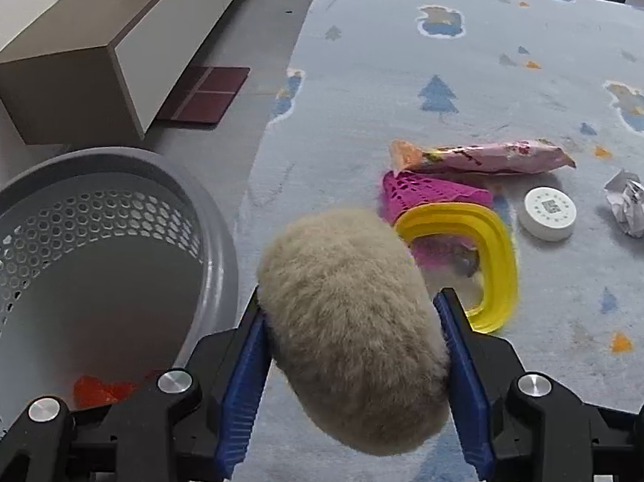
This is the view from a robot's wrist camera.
Trimming the image from the top edge downward, which of the pink snack packet at column 531, row 156 or the fuzzy beige toy at column 356, row 334 stays visible longer? -> the fuzzy beige toy
Measuring horizontal pixel position from the image's left edge, is the fuzzy beige toy at column 356, row 334 farther from that edge than the pink snack packet at column 531, row 156? -> no
If this photo were mirrored left to right, would the part of the grey basket at column 100, row 262 end up on the left half? -> no
If I tell you to grab whichever is farther left in the image, which do you take, the pink snack packet at column 531, row 156 or the fuzzy beige toy at column 356, row 334? -> the fuzzy beige toy
With depth measured from the camera, does `depth(the fuzzy beige toy at column 356, row 334) > depth(the pink snack packet at column 531, row 156)` hold? -> no
